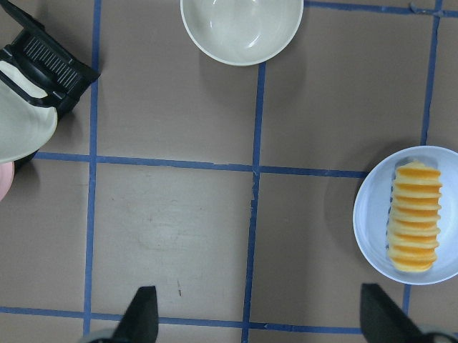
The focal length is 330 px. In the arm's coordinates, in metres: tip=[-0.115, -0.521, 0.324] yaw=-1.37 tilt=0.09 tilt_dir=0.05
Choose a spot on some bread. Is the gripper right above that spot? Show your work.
Bread: at (413, 230)
Going straight down, the gripper lands at: (238, 205)
Gap right in the image ≈ 0.240 m
Gap up in the image ≈ -0.035 m
Image right, in the arm's axes = (cos(yaw), sin(yaw)) = (cos(-1.37), sin(-1.37)) = (0.199, -0.980)
Image up, in the arm's axes = (-sin(yaw), cos(yaw)) = (0.980, 0.199)
Move = gap right × image right + gap up × image up = 0.240 × (0.199, -0.980) + (-0.035) × (0.980, 0.199) = (0.013, -0.242) m
Goal = tip + move = (-0.115, -0.521) + (0.013, -0.242) = (-0.102, -0.763) m
Length of the move = √(0.013² + (-0.242)²) = 0.242 m
Lined up (within 0.02 m)? 0.242 ≥ 0.02, so no
